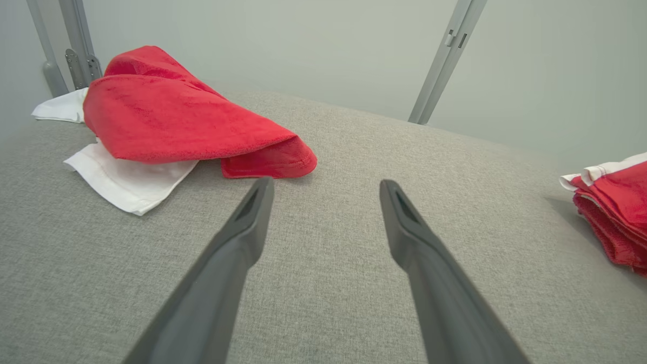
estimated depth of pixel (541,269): 244 mm.
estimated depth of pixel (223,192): 235 mm.
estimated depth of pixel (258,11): 614 mm.
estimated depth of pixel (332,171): 288 mm.
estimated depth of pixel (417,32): 631 mm.
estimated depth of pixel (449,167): 346 mm.
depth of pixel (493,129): 790 mm.
